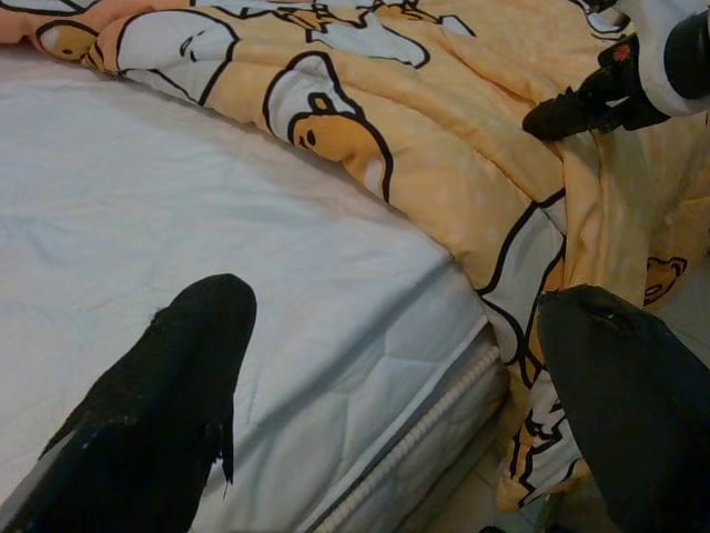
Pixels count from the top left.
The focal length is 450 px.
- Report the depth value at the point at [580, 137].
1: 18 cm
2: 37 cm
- 2
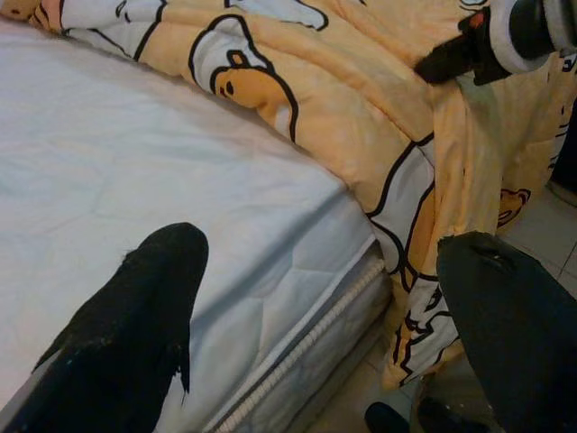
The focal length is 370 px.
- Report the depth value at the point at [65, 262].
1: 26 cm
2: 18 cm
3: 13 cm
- 1
